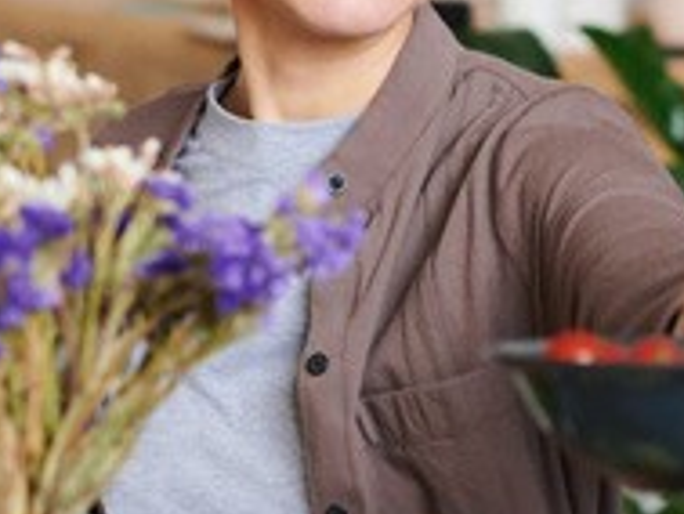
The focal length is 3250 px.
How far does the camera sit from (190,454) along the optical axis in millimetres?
2436

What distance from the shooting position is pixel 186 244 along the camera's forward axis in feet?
5.26

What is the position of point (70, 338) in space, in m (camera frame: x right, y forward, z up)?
(-0.14, 1.63, -0.04)

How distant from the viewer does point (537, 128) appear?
242 centimetres

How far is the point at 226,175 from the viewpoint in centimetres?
255

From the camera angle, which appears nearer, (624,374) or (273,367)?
(624,374)

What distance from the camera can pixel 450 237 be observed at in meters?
2.40

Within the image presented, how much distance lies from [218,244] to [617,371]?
0.81 feet

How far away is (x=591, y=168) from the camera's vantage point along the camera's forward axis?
7.65ft

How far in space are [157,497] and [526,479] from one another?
0.28m

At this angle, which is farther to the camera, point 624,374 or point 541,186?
point 541,186

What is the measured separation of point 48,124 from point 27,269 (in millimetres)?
109

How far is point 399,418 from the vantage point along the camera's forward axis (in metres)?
2.36

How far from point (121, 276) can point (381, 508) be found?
0.80 m

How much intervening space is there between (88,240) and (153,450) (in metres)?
0.85

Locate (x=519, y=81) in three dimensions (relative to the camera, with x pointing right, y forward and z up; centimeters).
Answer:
(14, 250, 14)

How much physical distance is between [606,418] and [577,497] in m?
0.96

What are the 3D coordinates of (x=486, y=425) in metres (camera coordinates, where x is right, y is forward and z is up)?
(0.11, 2.38, -0.12)

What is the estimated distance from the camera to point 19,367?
1.62m

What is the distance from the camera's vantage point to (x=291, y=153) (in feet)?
8.29
